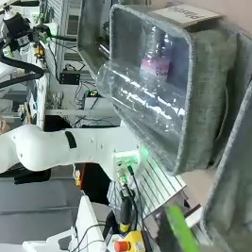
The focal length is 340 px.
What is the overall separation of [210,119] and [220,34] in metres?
0.117

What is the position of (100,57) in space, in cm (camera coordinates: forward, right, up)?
(95.3, -7.0, 19.3)

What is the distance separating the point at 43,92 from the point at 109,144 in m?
1.574

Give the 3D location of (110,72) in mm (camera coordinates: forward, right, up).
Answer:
(697, -30, 111)

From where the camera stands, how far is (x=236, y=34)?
0.459 m

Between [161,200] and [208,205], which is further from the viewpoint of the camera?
[161,200]

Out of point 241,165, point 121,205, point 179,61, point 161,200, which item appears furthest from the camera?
point 121,205

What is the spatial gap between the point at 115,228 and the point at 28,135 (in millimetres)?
497

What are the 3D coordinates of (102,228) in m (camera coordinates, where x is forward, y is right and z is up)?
(1.187, -0.077, -0.371)

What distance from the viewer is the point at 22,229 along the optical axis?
3794 mm

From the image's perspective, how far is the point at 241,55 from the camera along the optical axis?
0.457 metres

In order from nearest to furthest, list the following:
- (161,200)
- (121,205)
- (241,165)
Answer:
(241,165) < (161,200) < (121,205)

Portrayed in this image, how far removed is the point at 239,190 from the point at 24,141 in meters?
0.704

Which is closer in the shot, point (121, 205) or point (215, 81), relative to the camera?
point (215, 81)

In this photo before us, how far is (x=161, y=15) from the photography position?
50.6cm

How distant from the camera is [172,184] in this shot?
0.917m

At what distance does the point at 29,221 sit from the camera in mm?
3923

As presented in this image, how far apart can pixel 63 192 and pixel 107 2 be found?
3.882 metres

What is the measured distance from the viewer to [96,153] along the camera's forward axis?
1059 mm

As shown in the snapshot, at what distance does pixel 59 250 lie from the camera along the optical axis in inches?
51.19

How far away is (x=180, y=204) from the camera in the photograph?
2.608ft

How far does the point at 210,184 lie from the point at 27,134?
613 mm

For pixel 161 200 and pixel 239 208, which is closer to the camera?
pixel 239 208
